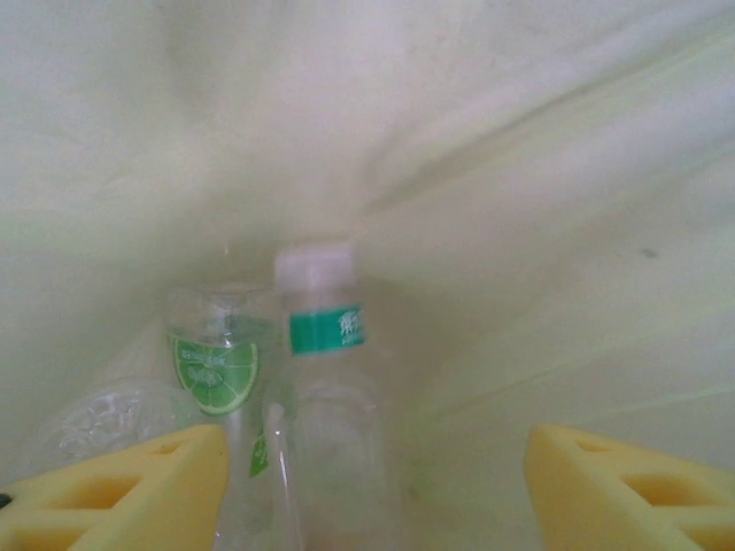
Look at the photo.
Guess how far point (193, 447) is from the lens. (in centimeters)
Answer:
8.1 cm from the camera.
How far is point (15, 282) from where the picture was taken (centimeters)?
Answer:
Roughly 28.8 cm.
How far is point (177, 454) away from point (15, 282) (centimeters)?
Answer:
It's about 28.9 cm.
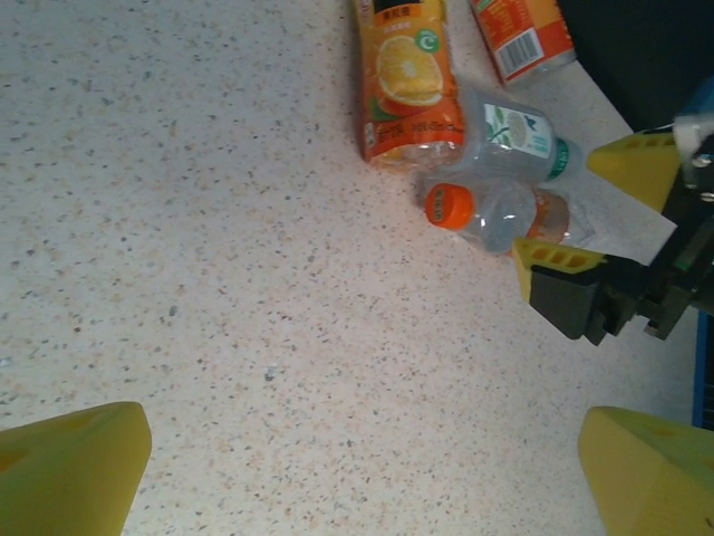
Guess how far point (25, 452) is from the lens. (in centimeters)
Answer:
7.1 cm from the camera.
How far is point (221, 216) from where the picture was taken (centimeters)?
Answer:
Roughly 23.5 cm.
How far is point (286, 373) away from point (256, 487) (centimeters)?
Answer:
It's about 6.2 cm.
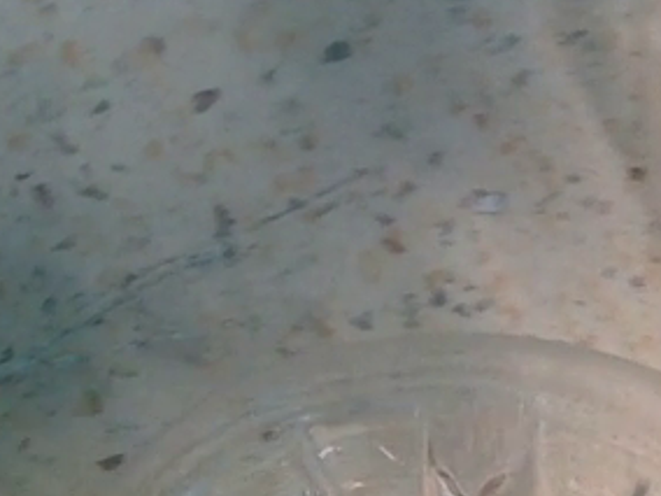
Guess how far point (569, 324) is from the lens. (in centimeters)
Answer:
13.8 cm from the camera.
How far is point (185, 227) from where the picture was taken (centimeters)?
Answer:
Roughly 11.5 cm.
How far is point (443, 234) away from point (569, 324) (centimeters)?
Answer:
It's about 2.7 cm.
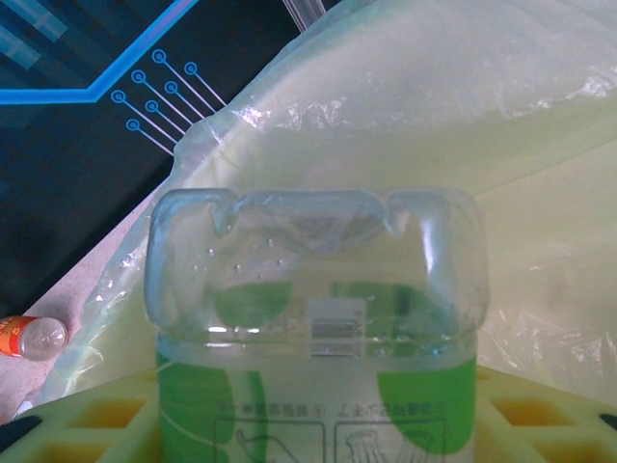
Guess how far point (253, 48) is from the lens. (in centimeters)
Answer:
52.7 cm from the camera.
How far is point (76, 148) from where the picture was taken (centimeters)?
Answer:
Roughly 49.6 cm.
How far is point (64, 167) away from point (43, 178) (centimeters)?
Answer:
It's about 3.0 cm.
